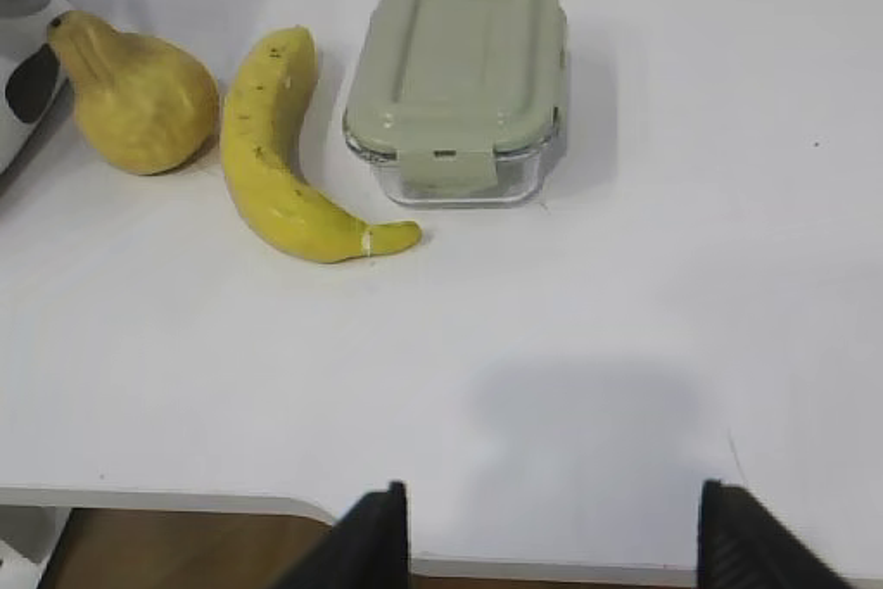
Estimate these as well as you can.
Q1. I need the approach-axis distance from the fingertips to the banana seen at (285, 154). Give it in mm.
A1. 360 mm from the fingertips.

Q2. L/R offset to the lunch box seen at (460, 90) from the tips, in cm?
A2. Estimate: 3.6 cm to the left.

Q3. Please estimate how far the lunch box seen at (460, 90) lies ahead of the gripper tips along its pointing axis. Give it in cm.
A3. Close to 33.0 cm.

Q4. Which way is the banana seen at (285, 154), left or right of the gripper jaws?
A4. Pretty sure it's left.

